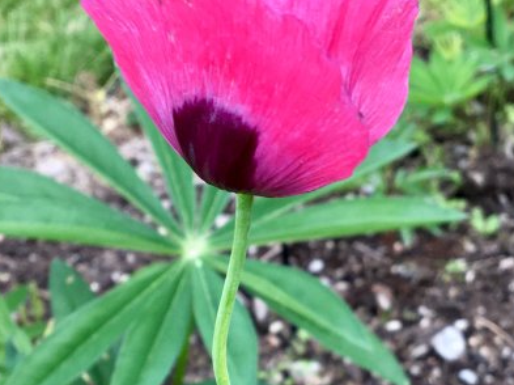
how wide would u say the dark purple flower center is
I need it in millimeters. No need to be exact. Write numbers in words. twenty millimetres
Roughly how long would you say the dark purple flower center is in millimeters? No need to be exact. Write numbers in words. thirty-one millimetres
